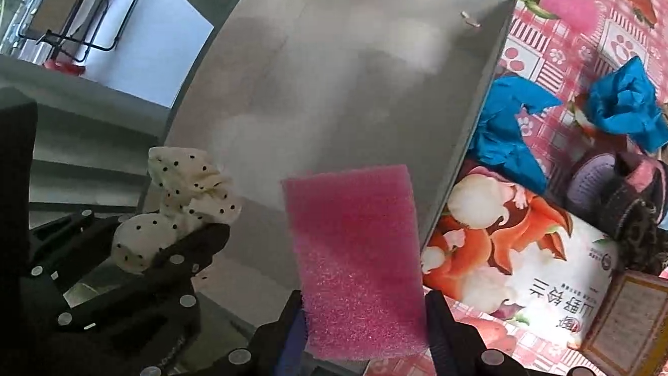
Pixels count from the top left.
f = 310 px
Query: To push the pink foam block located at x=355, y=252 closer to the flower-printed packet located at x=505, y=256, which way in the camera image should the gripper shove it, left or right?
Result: right
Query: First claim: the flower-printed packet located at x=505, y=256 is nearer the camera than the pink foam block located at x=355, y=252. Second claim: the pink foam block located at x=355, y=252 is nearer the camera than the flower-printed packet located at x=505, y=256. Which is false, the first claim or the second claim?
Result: the first claim
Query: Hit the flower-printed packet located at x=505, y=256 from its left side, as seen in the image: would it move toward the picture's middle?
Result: no
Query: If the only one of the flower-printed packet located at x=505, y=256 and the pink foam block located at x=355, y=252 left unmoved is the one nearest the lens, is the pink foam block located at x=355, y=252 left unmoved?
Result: yes
